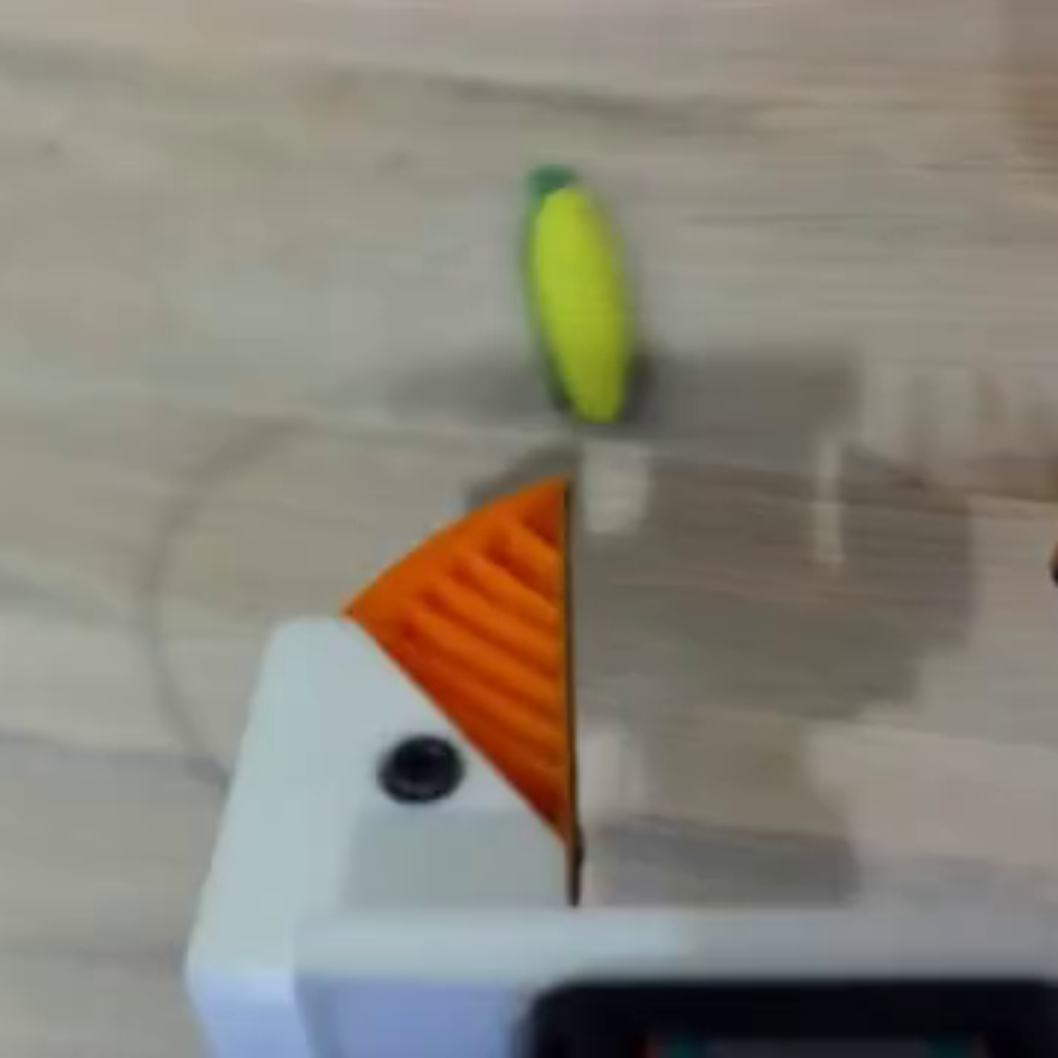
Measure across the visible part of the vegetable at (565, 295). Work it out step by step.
Physical size ≈ 3.9 cm
Edge pixels: (524, 300), (629, 289)
Apparent size = sqrt((629 - 524)^2 + (300 - 289)^2) = 106 px
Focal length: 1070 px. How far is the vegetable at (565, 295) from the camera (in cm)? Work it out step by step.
Depth = focal length * physical size / apparent size = 1070 * 3.9 / 106 = 39.4 cm
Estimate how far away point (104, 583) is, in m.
0.423
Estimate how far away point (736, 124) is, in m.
0.434
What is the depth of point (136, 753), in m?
0.417
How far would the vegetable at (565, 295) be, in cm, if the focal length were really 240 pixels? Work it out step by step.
Depth = focal length * physical size / apparent size = 240 * 3.9 / 106 = 8.8 cm
